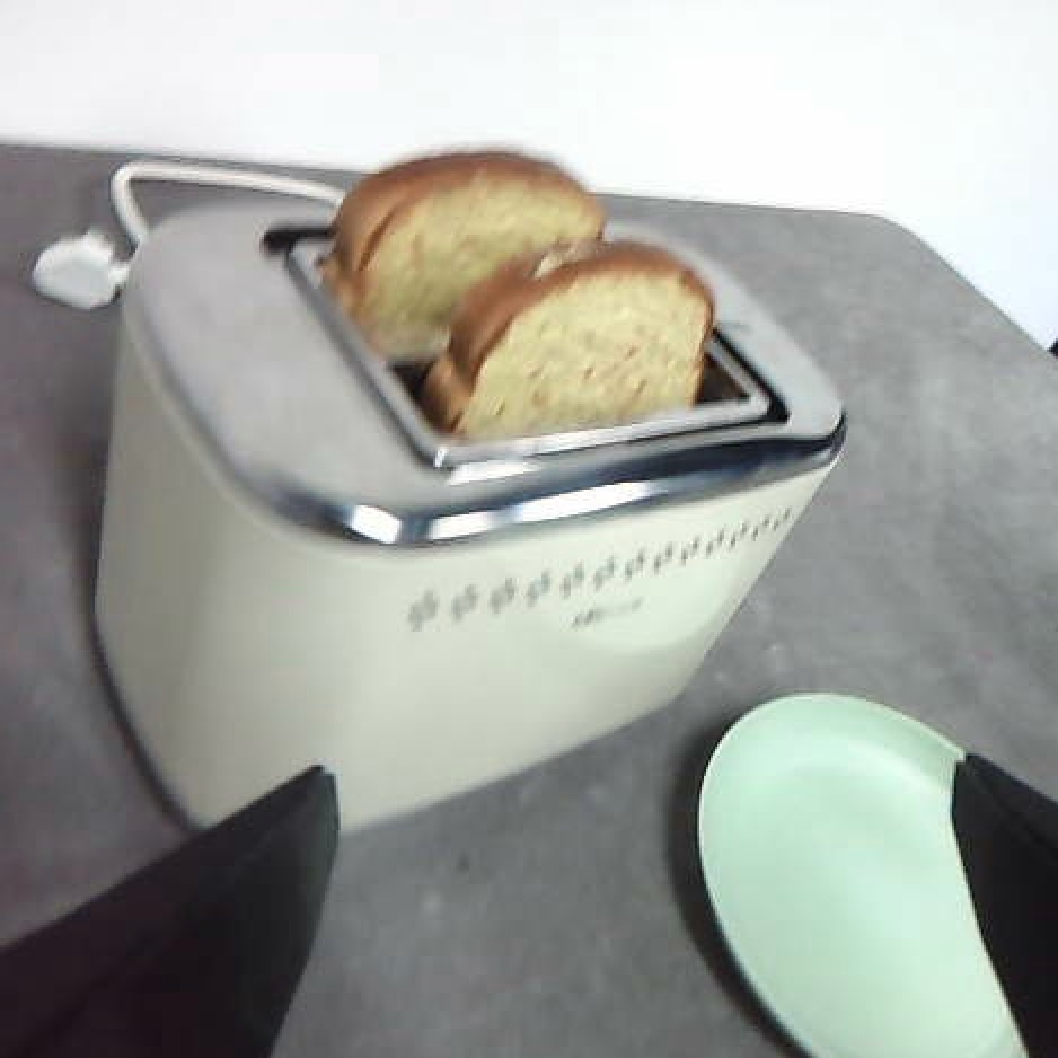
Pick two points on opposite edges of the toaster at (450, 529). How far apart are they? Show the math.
Physical span ≈ 25.0 cm
Opposite edges: (104, 498), (769, 559)
Span in the image = √((769 − 104)² + (559 − 498)²) = 668 px
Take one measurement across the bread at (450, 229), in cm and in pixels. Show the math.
Physical span ≈ 8.5 cm
Opposite edges: (343, 307), (542, 163)
Span in the image = √((542 − 343)² + (307 − 163)²) = 246 px
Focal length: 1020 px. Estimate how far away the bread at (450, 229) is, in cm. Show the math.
Depth = focal length × physical span ÷ span in the image = 1020 × 8.5 ÷ 246 = 35.2 cm
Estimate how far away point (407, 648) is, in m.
0.309
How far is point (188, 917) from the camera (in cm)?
8.9
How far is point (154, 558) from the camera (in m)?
0.327
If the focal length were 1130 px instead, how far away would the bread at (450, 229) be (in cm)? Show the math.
Depth = focal length × physical span ÷ span in the image = 1130 × 8.5 ÷ 246 = 39.0 cm
